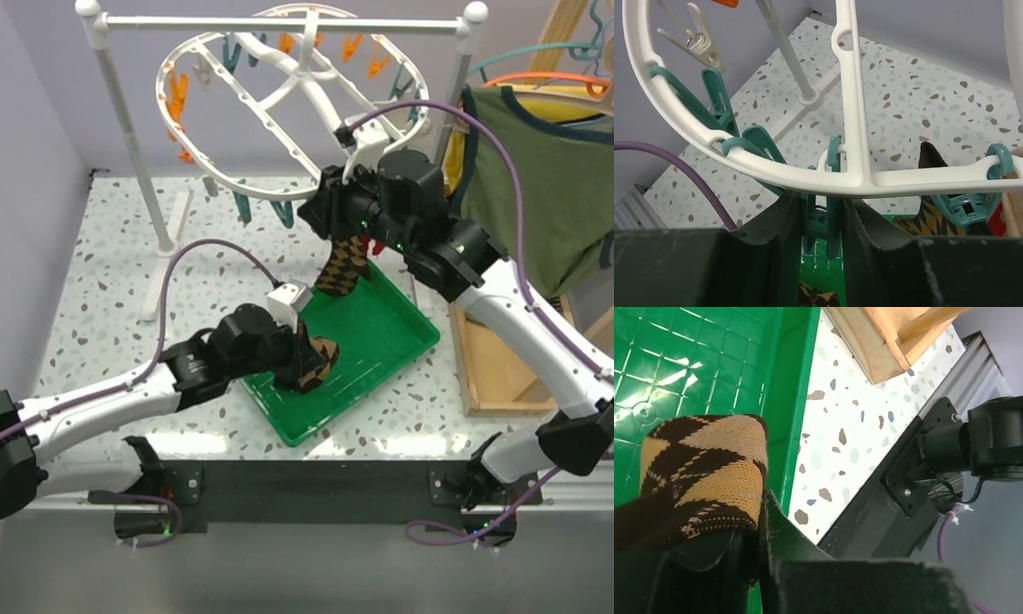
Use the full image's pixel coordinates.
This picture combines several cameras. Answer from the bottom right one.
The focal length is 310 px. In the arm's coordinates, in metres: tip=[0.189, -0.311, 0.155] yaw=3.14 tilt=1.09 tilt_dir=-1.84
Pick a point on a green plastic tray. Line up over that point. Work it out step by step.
Green plastic tray: at (674, 338)
Going straight down, the gripper lands at: (688, 497)
Error right in the picture ~ -0.021 m
Error up in the picture ~ 0.146 m
Picture right, in the arm's axes = (cos(yaw), sin(yaw)) = (cos(3.14), sin(3.14)) = (-1.000, 0.002)
Picture up, in the arm's axes = (-sin(yaw), cos(yaw)) = (-0.002, -1.000)
Move = error right * picture right + error up * picture up = -0.021 * (-1.000, 0.002) + 0.146 * (-0.002, -1.000) = (0.021, -0.146) m
New position = tip + move = (0.189, -0.311) + (0.021, -0.146) = (0.210, -0.457) m
Length of the move = sqrt(0.021**2 + (-0.146)**2) = 0.148 m
Already lined up (within 0.02 m)? 0.148 >= 0.02, so no
